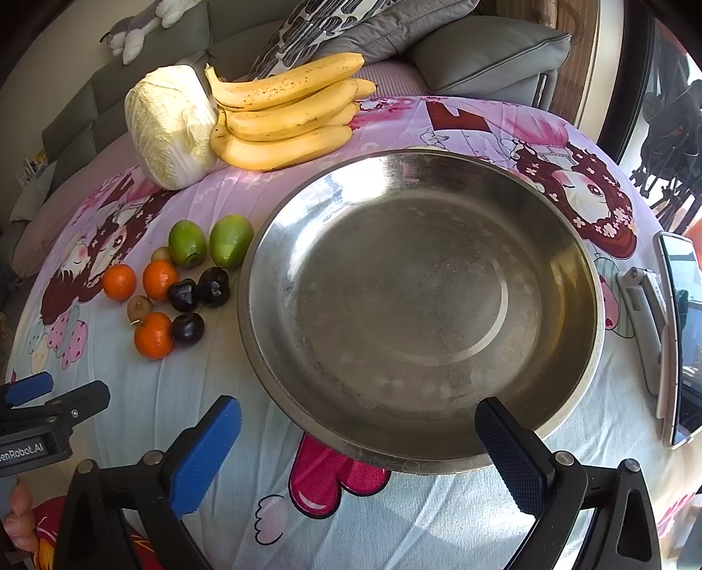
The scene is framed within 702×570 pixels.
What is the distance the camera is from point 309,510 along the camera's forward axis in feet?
0.362

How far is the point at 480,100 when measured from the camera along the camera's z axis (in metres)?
0.360

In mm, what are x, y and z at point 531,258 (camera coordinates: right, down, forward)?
(133, -23, 179)

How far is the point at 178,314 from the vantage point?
0.200m

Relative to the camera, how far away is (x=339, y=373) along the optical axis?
0.515 feet

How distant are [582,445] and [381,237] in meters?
0.201

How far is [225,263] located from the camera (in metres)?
0.197

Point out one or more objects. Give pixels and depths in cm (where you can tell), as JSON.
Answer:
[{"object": "large empty steel bowl", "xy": [579, 267], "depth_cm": 14.3}, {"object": "phone", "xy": [682, 331]}, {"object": "white holder", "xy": [639, 322]}]

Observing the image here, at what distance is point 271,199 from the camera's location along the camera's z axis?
0.844 feet

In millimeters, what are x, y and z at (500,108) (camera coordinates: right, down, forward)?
(232, -288, 336)

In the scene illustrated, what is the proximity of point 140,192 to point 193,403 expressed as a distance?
387 millimetres

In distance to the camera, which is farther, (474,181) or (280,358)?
(474,181)

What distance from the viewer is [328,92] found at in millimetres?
267

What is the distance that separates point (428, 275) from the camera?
0.613ft

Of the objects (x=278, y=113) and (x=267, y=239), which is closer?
(x=267, y=239)

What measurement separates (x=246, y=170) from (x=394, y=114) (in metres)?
0.212

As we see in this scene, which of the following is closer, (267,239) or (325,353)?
(325,353)

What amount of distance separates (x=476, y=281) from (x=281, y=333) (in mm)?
132
